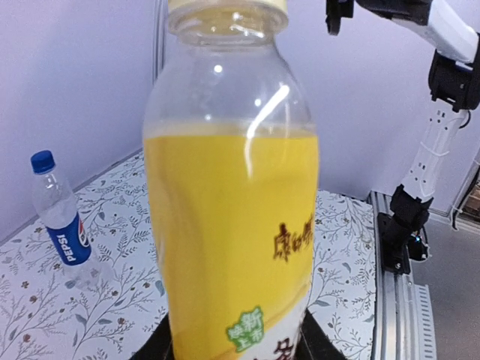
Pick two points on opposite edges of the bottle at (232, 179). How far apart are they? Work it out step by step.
Physical size ≈ 3.5 cm
Endpoints: (147, 179), (316, 179)
Size in pixels = 316 − 147 = 169 px
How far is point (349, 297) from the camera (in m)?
0.388
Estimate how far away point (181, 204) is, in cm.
4.4
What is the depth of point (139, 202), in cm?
56.0
